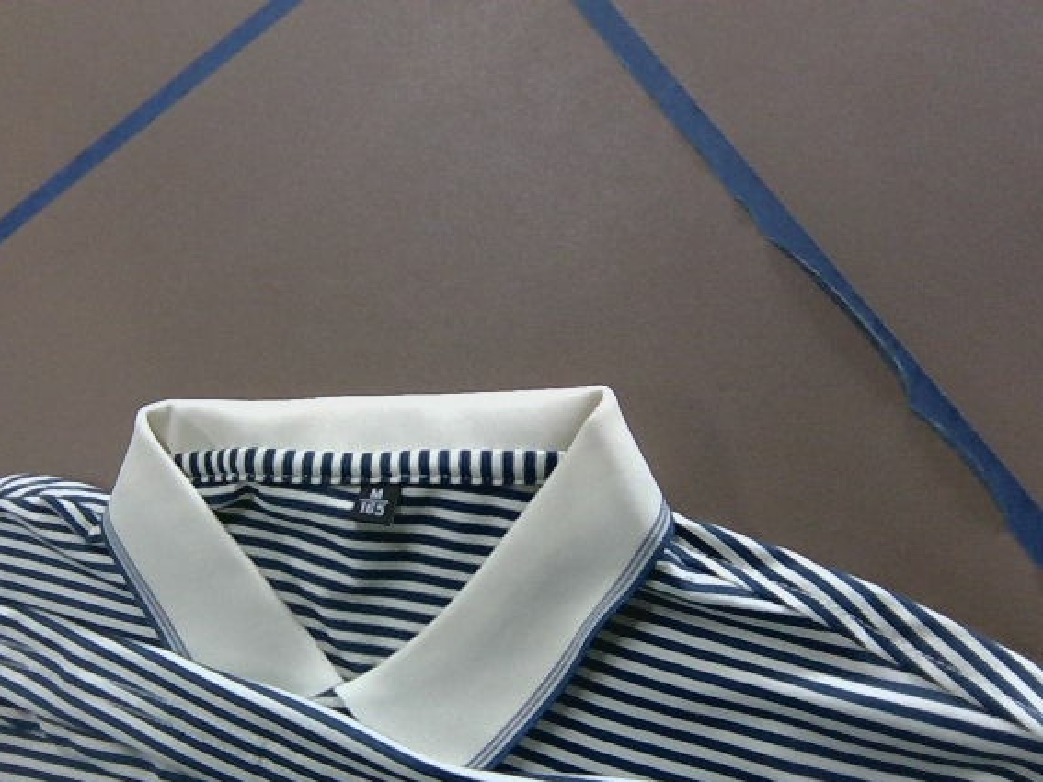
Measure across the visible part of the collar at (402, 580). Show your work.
Physical span ≈ 15.9 cm
Opposite edges: (142, 589), (644, 573)
Apparent span = sqrt((644 - 142)^2 + (589 - 573)^2) = 502 px
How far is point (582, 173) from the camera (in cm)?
28.2
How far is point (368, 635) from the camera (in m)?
0.262
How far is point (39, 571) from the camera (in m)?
0.296
